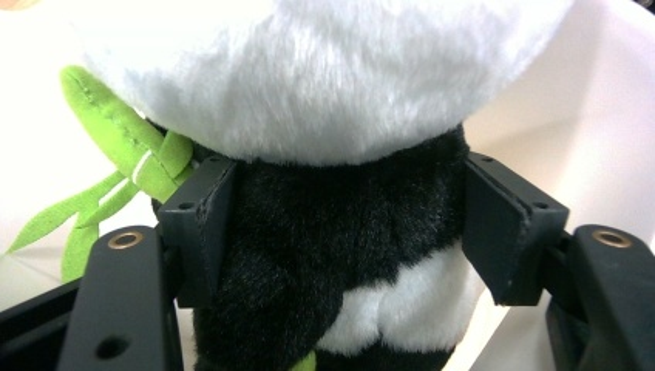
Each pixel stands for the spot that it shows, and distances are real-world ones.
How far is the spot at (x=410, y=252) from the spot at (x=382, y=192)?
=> 16mm
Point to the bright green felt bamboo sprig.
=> (x=116, y=155)
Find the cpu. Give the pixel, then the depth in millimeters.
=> Cpu not visible
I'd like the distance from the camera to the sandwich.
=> Not found
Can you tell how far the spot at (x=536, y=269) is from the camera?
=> 70mm
